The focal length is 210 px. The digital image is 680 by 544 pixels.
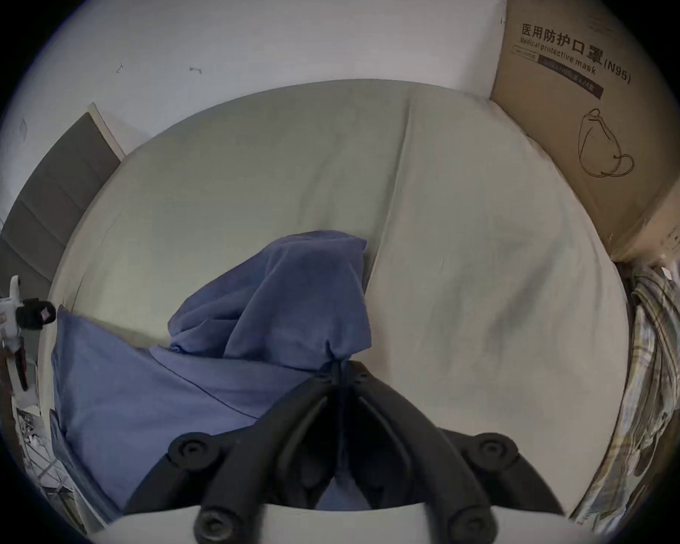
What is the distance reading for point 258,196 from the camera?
0.200 meters

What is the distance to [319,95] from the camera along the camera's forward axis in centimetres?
36.0

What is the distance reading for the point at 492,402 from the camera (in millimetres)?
98

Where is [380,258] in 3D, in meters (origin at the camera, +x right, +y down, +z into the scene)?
(0.030, -0.010, 0.154)

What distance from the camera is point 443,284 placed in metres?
0.141

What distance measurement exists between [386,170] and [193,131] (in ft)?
1.696

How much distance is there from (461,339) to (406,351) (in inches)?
1.58

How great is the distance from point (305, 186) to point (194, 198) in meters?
0.152

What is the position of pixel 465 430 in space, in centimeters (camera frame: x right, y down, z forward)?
(8.0, 10.0, 9.3)

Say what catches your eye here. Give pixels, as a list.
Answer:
- blue shirt (202, 382)

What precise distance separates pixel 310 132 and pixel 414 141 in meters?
0.146

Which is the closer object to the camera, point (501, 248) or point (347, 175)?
point (501, 248)

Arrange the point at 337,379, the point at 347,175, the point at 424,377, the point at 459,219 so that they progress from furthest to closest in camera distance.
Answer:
the point at 347,175 > the point at 459,219 > the point at 424,377 > the point at 337,379

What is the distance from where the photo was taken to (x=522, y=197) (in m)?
0.181

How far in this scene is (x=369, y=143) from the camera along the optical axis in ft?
0.763

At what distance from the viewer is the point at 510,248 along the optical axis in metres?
0.151

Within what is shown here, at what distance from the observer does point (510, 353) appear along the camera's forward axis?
0.367ft

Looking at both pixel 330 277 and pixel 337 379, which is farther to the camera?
pixel 330 277
